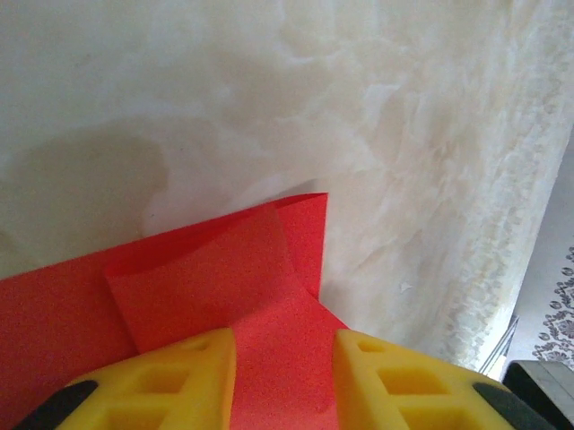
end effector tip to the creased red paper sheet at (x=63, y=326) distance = 0.05 metres
